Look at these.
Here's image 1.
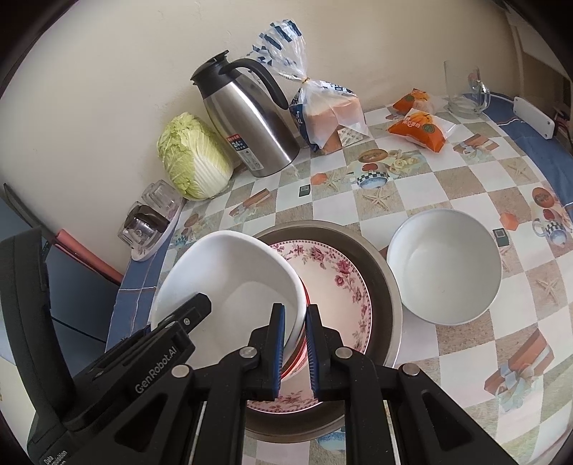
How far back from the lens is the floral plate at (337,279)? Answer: about 21.8 centimeters
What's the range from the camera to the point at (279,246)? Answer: about 25.3 centimeters
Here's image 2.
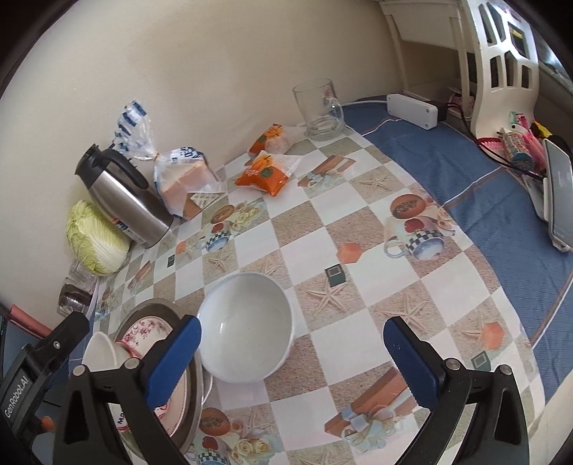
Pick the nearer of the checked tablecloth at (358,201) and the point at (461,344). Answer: the point at (461,344)
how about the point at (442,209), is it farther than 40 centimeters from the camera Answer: nope
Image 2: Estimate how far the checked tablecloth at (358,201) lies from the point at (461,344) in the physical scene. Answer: about 22.4 centimeters
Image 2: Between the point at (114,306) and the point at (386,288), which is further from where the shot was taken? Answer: the point at (114,306)
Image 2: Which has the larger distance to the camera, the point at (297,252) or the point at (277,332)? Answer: the point at (297,252)
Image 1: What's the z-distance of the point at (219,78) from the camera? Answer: about 28.5 centimeters
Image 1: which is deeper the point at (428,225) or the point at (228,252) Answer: the point at (428,225)
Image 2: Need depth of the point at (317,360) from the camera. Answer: about 20.5 centimeters
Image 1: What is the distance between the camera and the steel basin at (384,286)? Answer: about 17.1 centimeters
